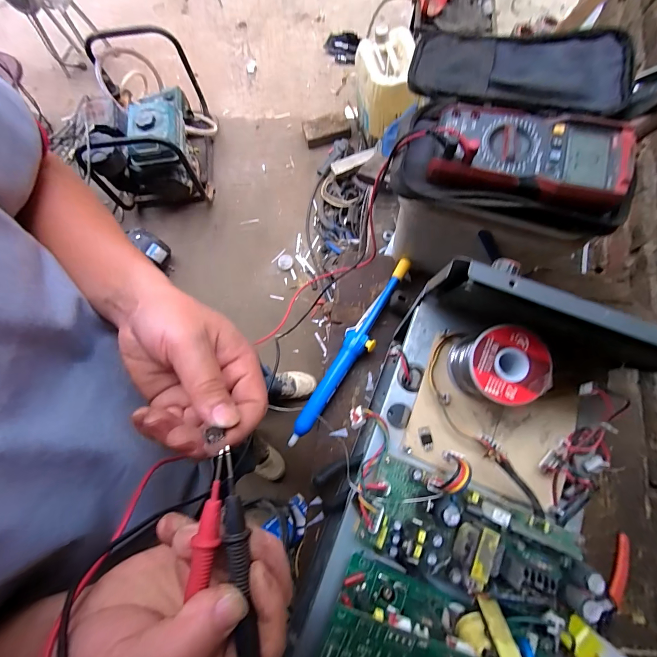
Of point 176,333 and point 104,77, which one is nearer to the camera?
point 176,333

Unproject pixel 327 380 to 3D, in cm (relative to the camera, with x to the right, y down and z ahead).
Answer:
(-0.1, 7.4, 48.5)

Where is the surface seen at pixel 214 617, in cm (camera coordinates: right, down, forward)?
(-5.1, 13.0, 15.4)

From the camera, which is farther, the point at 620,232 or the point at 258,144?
the point at 258,144

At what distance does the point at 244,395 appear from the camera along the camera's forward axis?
0.217 m

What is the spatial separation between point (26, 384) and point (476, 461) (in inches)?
13.54

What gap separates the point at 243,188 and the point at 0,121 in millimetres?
1317

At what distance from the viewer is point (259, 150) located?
1464 mm

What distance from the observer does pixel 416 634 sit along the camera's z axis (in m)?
0.203

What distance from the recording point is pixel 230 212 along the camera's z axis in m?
1.416

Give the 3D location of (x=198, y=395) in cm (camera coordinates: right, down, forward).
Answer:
(-7.4, 3.8, 19.3)

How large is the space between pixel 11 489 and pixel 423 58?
518 mm

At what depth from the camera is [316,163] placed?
146.0 cm

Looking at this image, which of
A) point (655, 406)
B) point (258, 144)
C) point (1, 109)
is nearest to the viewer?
point (1, 109)

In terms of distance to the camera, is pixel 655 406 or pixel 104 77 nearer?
pixel 655 406

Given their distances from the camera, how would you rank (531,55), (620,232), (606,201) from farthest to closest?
(620,232) → (531,55) → (606,201)

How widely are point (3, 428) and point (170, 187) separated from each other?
1.339m

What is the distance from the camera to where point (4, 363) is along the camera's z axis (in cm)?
19.1

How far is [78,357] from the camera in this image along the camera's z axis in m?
0.247

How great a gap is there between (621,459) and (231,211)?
55.66 inches

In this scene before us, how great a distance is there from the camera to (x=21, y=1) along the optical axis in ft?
3.940

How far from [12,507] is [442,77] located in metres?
0.504

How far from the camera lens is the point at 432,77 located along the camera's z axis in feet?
1.192
